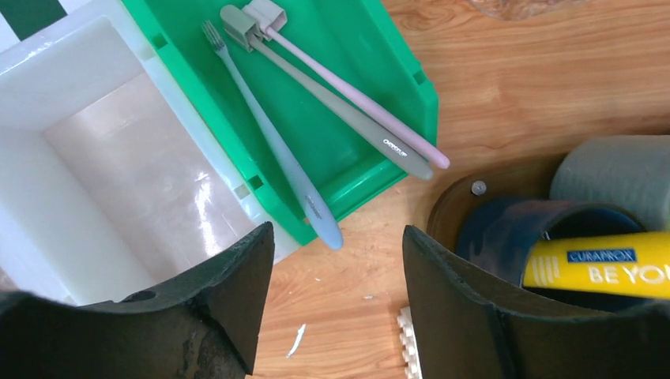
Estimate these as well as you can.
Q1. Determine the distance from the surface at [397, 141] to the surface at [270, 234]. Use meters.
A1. About 0.124m

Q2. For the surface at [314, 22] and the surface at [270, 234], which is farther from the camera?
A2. The surface at [314, 22]

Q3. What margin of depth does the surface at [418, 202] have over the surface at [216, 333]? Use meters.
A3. About 0.213m

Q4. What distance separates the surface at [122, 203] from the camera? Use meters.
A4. About 0.255m

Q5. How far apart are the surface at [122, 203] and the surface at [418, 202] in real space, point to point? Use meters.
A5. About 0.233m

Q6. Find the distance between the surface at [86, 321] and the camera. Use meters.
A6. About 0.041m

